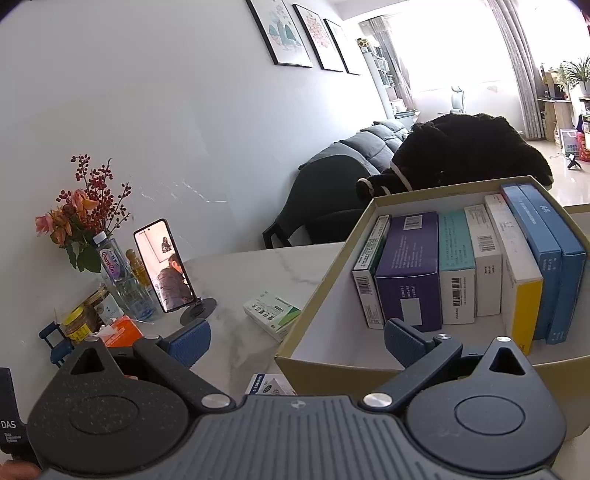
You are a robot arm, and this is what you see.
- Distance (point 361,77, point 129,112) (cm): 298.1
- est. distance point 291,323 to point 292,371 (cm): 19.1
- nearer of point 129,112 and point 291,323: point 291,323
